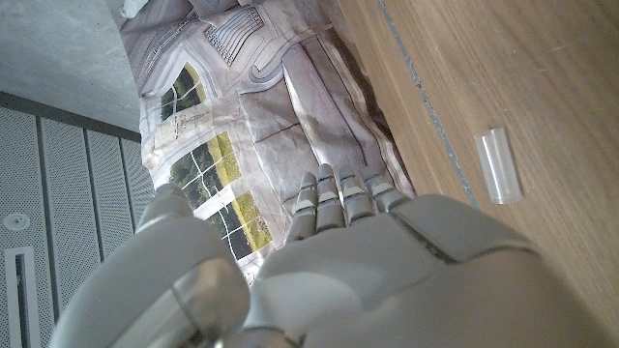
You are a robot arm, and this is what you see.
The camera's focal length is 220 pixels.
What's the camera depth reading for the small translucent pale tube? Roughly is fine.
About 8 inches.
